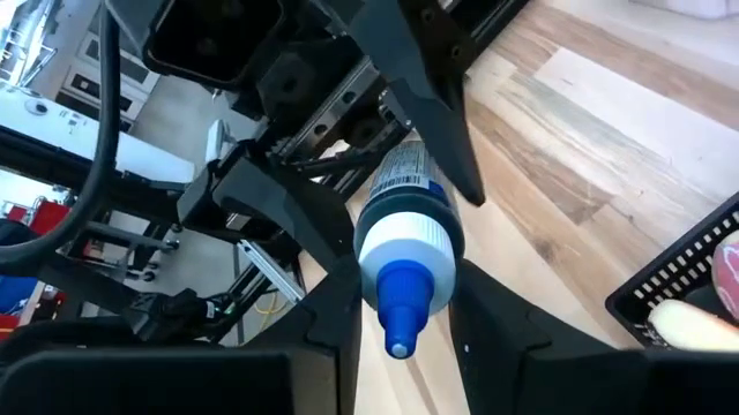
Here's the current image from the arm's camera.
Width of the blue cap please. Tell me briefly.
The blue cap: about 1.1 centimetres.

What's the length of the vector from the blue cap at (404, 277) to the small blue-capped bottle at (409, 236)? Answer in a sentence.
It's about 1.1 centimetres.

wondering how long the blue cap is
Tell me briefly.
2.3 centimetres or so.

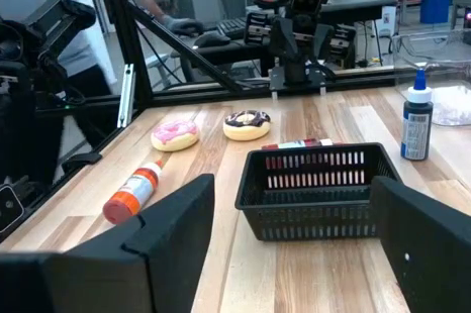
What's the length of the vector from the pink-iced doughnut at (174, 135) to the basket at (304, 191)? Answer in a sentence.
It's about 25.7 centimetres.

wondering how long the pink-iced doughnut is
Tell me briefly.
7.9 centimetres or so.

